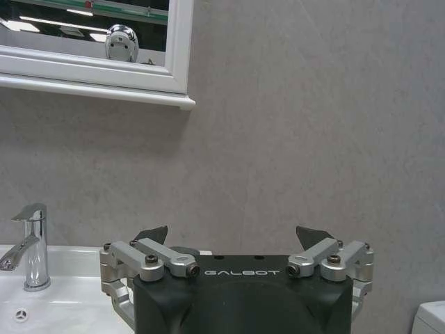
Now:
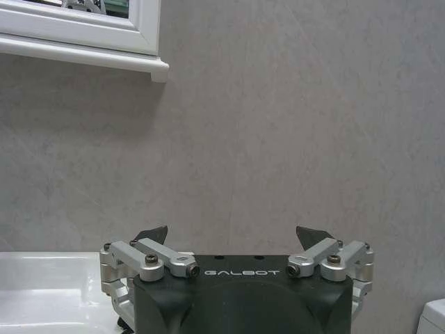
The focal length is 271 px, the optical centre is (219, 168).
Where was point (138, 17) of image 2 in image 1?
[172, 65]
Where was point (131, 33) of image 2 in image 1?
[166, 77]
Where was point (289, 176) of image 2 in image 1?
[294, 188]
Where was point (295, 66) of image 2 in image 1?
[300, 95]
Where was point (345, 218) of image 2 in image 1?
[345, 225]
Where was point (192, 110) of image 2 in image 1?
[213, 133]
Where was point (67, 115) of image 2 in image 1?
[112, 138]
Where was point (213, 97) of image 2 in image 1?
[229, 122]
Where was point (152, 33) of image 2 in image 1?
[183, 77]
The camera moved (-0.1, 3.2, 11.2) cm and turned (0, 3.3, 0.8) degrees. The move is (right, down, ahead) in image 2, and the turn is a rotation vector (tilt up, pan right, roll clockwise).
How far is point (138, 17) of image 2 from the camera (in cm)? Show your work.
Match in image 1: (172, 65)
Lens distortion: small
Corrected for the turn = (172, 65) rotated by (0, -3.3, -0.8) degrees = (154, 65)
Disparity in y = 65 - 17 = 48 px
Pixels from centre = 65 - 168 = -103 px
Depth = (focal length · move down - pixels from centre · move ahead) / disparity = (271 · 3.2 - (-103) · 11.2) / 48 = (867.2 - (-1153.6)) / 48 = 2020.8 / 48 = 42.1 cm
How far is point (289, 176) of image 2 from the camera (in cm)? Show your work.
Match in image 1: (294, 188)
Lens distortion: small
Corrected for the turn = (294, 188) rotated by (0, -3.3, -0.8) degrees = (278, 187)
Disparity in x = 278 - 289 = -11 px
Pixels from centre = 278 - 219 = 59 px
Depth = (focal length · move right - pixels from centre · move ahead) / disparity = (271 · (-0.1) - 59 · 11.2) / (-11) = (-27.1 - 660.8) / (-11) = -687.9 / (-11) = 62.5 cm
